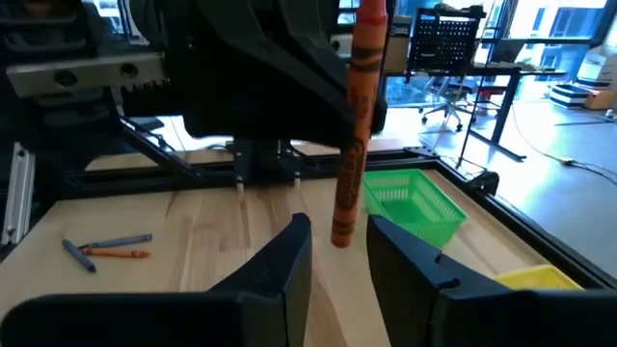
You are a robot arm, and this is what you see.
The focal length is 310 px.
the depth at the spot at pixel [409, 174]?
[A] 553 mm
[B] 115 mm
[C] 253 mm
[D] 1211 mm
A
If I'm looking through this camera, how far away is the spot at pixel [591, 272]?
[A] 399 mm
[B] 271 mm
A
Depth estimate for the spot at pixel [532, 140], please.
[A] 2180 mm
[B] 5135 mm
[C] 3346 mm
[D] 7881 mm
C
